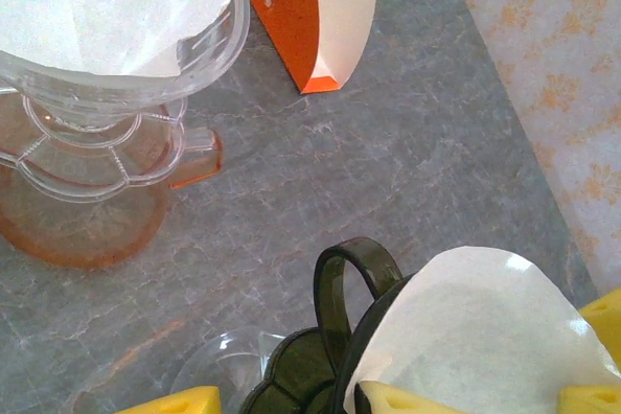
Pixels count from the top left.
**Question:** If the gripper visits the filter at pixel [485, 335] and then comes home, is the outward part of the trip rightward as seen from the wrist camera?
**Answer:** yes

**Question:** The filter at pixel [485, 335] lands on which side, right or left, if the image is flipped side-to-side?
**Answer:** left

